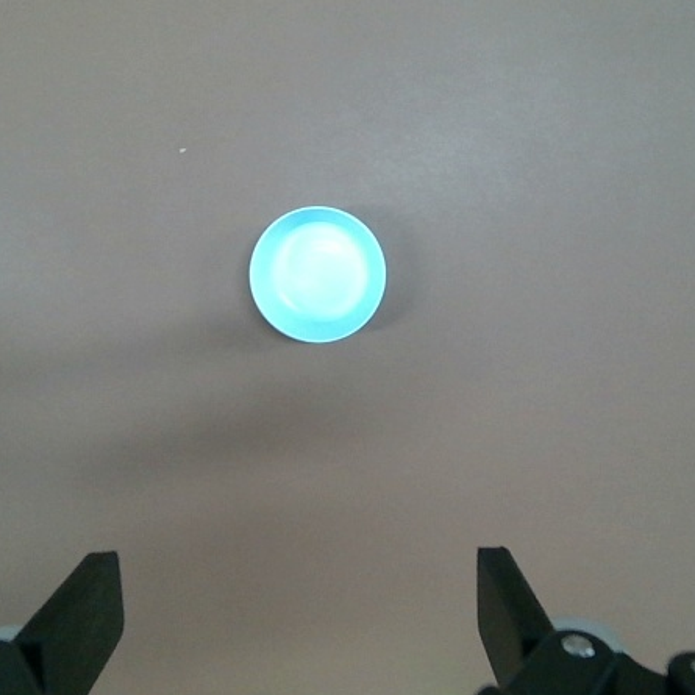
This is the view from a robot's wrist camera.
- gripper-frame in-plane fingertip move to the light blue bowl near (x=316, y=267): left by 0.007 meters; up by 0.080 meters
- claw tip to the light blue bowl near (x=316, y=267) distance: 0.427 meters
